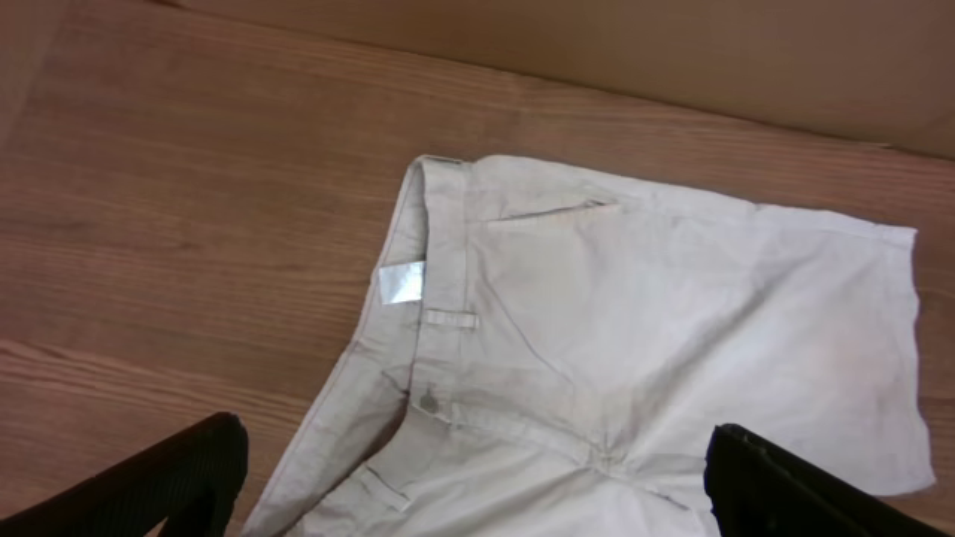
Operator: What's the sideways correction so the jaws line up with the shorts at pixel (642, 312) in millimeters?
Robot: right: 162 millimeters
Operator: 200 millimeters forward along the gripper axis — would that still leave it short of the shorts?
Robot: yes
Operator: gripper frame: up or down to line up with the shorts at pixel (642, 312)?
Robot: down
